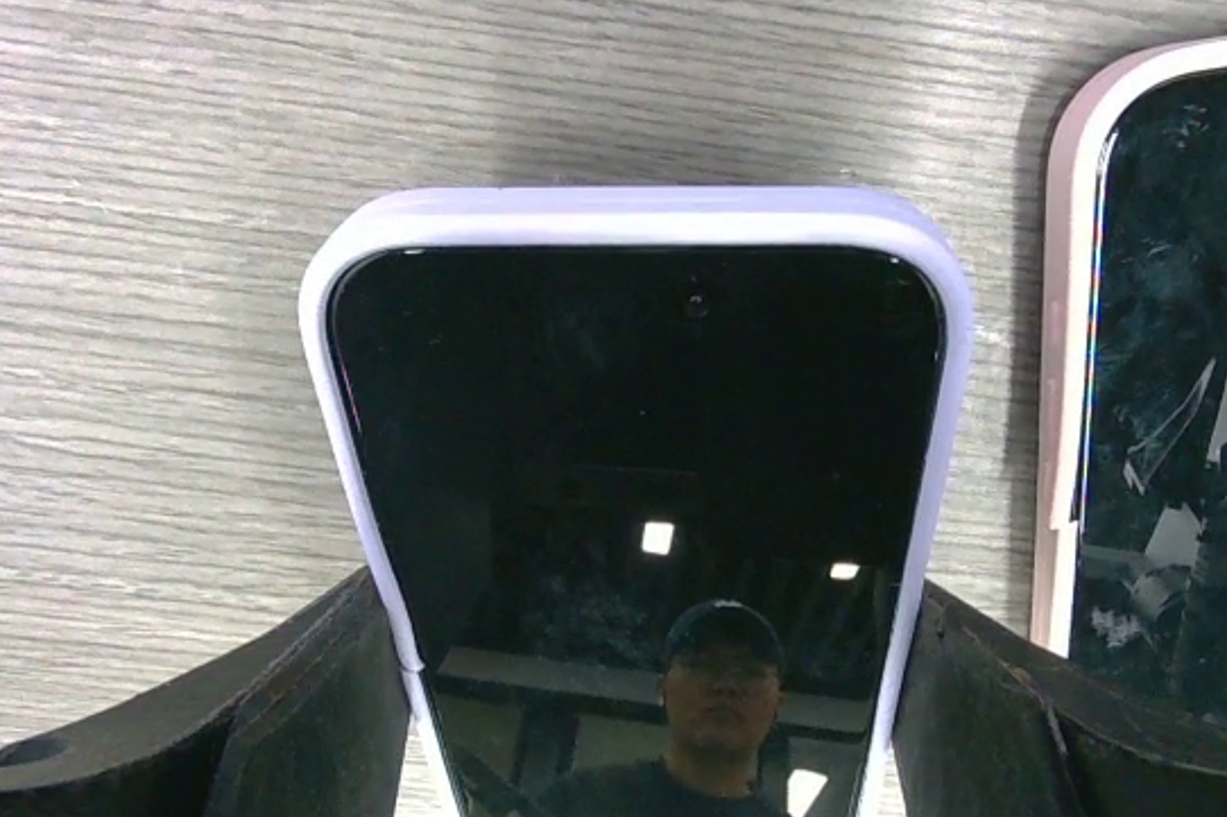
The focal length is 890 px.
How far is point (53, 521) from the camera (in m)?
0.155
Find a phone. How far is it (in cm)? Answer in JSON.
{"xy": [639, 422], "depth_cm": 10.9}
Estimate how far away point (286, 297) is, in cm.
13.9
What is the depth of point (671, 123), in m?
0.128
